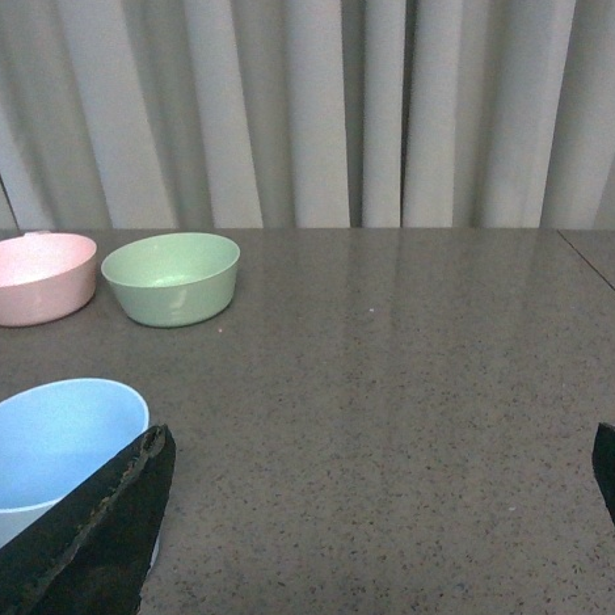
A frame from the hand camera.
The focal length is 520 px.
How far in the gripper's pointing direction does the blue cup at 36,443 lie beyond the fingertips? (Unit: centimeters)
10.5
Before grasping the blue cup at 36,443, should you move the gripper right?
No.
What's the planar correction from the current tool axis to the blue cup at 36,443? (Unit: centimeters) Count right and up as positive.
-14.5, -10.3
